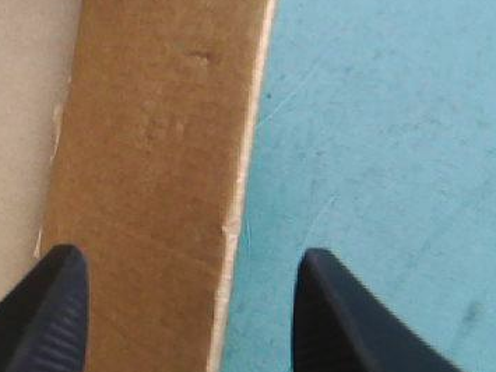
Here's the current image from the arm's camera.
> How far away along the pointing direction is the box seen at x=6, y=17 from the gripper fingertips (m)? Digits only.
0.166
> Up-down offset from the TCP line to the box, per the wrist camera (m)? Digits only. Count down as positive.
-0.012
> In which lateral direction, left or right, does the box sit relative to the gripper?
left
